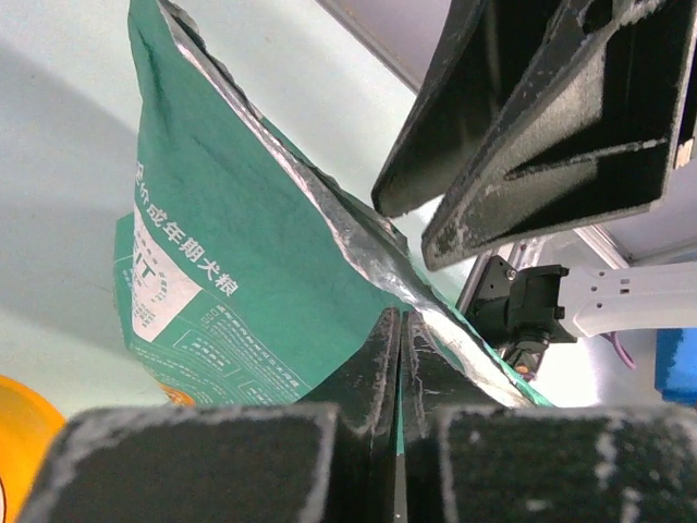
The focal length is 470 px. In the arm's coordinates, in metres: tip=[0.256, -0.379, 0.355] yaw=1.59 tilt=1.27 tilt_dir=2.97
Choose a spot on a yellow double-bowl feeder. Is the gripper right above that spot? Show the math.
Yellow double-bowl feeder: at (1, 422)
Where the gripper would land: (208, 387)
Offset right in the picture ≈ -0.140 m
Offset up in the picture ≈ -0.030 m
Picture right, in the arm's axes = (cos(yaw), sin(yaw)) = (cos(1.59), sin(1.59)) = (-0.019, 1.000)
Picture up, in the arm's axes = (-sin(yaw), cos(yaw)) = (-1.000, -0.019)
Move = offset right × picture right + offset up × picture up = -0.140 × (-0.019, 1.000) + (-0.030) × (-1.000, -0.019) = (0.033, -0.139) m
Goal = tip + move = (0.256, -0.379) + (0.033, -0.139) = (0.289, -0.518) m
Length of the move = √(0.033² + (-0.139)²) = 0.143 m
Lined up (within 0.02 m)? 0.143 ≥ 0.02, so no
